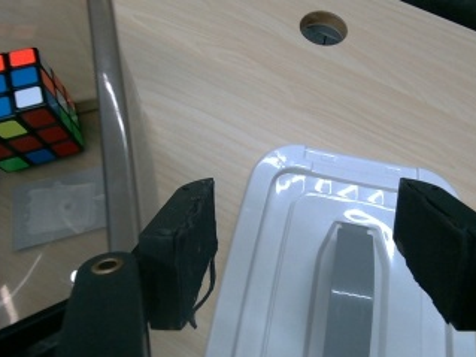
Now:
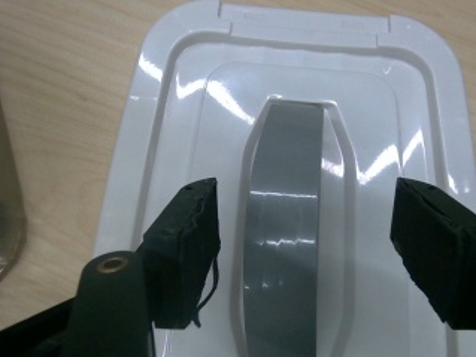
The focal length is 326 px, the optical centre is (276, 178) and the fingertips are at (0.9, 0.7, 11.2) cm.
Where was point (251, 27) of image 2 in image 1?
[325, 167]
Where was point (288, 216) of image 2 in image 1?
[354, 312]
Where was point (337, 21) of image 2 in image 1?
[383, 169]
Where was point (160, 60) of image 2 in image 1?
[265, 183]
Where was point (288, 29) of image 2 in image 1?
[350, 171]
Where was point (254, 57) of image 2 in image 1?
[325, 188]
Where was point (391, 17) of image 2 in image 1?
[419, 169]
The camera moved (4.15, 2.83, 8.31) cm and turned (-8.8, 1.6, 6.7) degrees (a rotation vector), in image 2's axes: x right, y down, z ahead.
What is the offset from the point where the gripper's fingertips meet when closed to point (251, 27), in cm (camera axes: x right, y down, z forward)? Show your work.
Match in image 1: (325, 167)
Lens distortion: small
With the camera's turn undone = (325, 167) rotated by (8.8, -1.6, -6.7) degrees = (312, 111)
Shift in y = 111 - 27 = 84 px
Pixels from centre = 111 - 178 = -67 px
Depth = (focal length * move down - pixels from centre * move ahead) / shift = (326 * 2.83 - (-67) * 8.31) / 84 = (922.58 - (-556.77)) / 84 = 1479.35 / 84 = 17.6 cm
Right of the camera = (x - centre x) * depth / focal length = (251 - 276) * 17.6 / 326 = -1.3 cm
Down from the camera = (y - centre y) * depth / focal length = (27 - 178) * 17.6 / 326 = -8.2 cm
Offset = (right, down, depth) - fingertips = (-1.3, -8.2, 17.6) - (0.9, 0.7, 11.2) = (-2.2, -8.9, 6.4) cm
Between the fingers? no
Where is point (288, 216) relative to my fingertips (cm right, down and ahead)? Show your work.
Match in image 1: (354, 312)
Lens distortion: small
With the camera's turn undone = (354, 312) rotated by (8.8, -1.6, -6.7) degrees = (352, 247)
Shift in x = 352 - 288 = 64 px
Pixels from centre = 352 - 276 = 76 px
Depth = (focal length * move right - pixels from centre * move ahead) / shift = (326 * 4.15 - 76 * 8.31) / 64 = (1352.9 - 631.56) / 64 = 721.34 / 64 = 11.3 cm
Right of the camera = (x - centre x) * depth / focal length = (288 - 276) * 11.3 / 326 = 0.4 cm
Down from the camera = (y - centre y) * depth / focal length = (216 - 178) * 11.3 / 326 = 1.3 cm
Offset = (right, down, depth) - fingertips = (0.4, 1.3, 11.3) - (0.9, 0.7, 11.2) = (-0.5, 0.6, 0.1) cm
Between the fingers? yes
